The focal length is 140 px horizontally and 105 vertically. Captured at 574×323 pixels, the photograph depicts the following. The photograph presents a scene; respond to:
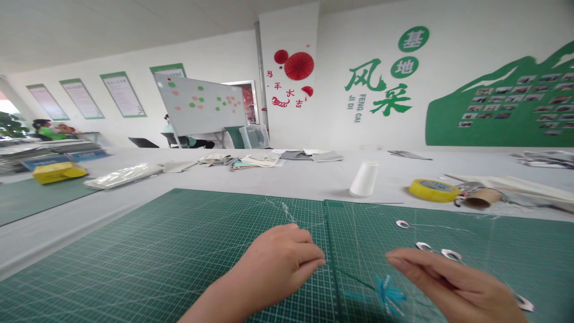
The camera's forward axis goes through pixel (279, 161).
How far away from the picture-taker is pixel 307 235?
7.87 inches

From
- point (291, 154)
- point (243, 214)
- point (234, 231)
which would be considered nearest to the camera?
point (234, 231)

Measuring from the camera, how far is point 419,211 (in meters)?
0.417

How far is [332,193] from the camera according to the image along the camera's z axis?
52.7 centimetres

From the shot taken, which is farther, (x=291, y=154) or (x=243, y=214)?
(x=291, y=154)

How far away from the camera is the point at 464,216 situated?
39.2cm

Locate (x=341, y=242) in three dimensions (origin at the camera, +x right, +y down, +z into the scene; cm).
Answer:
(14.1, 24.5, 31.7)

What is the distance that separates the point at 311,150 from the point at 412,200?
0.646 metres

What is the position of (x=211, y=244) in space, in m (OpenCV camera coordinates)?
(-0.161, 0.260, 0.326)

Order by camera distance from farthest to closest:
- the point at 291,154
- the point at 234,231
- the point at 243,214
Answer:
the point at 291,154
the point at 243,214
the point at 234,231

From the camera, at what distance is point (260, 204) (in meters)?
0.468

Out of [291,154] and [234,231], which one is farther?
[291,154]

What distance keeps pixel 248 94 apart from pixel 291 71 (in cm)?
126.5

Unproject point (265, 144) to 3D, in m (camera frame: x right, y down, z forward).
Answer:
(-0.299, -0.448, 2.917)

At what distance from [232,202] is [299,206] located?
9.06 inches

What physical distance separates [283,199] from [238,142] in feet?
8.058

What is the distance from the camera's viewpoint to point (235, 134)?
2622 mm

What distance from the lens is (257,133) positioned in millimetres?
2789

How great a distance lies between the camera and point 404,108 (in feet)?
8.519

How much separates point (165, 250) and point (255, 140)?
8.541ft

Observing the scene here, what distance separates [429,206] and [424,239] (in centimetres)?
19.4

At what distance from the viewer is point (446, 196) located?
45.5 cm
